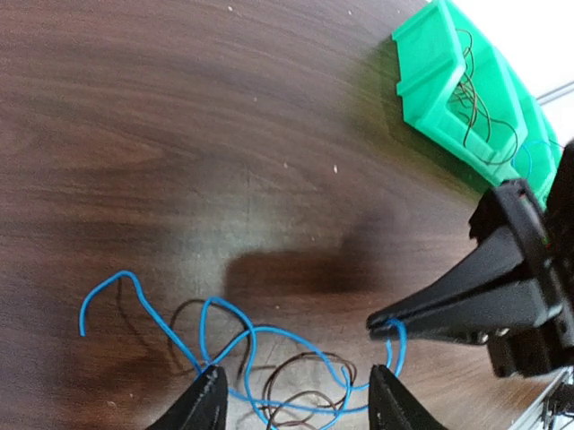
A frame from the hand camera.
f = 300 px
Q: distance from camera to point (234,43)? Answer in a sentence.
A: The estimated depth of point (234,43) from the camera is 0.186 m.
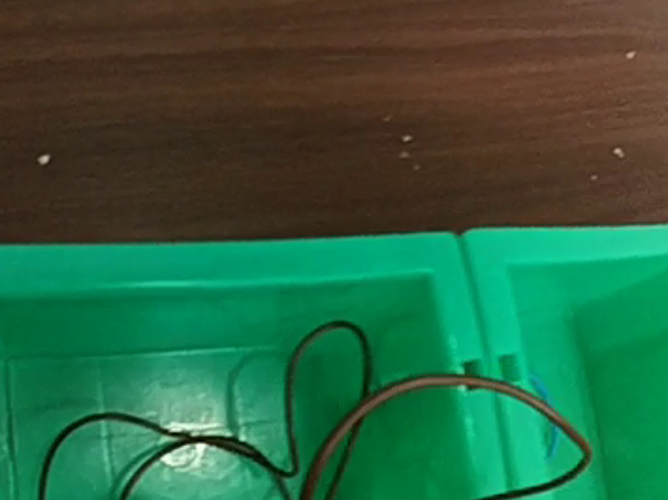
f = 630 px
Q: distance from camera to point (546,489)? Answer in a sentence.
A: The estimated depth of point (546,489) from the camera is 0.135 m.
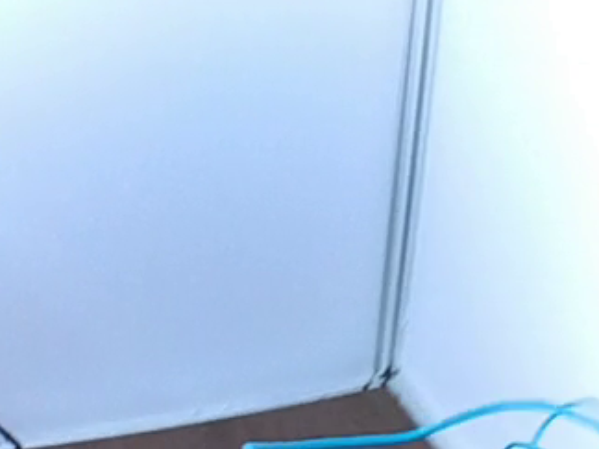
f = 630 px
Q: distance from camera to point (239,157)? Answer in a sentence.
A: The estimated depth of point (239,157) from the camera is 0.727 m.
